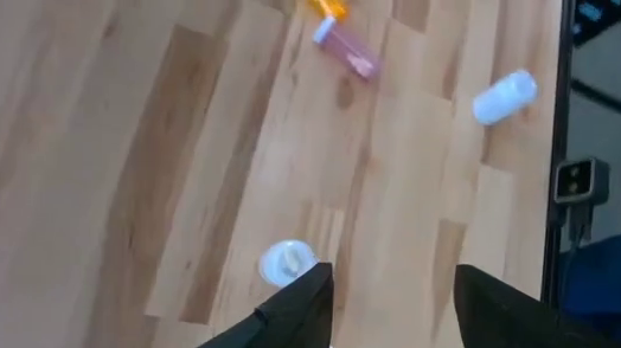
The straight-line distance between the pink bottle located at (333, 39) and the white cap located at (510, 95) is 175 mm.
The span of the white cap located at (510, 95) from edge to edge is 34 mm.
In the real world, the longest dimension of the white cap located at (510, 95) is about 65 mm.
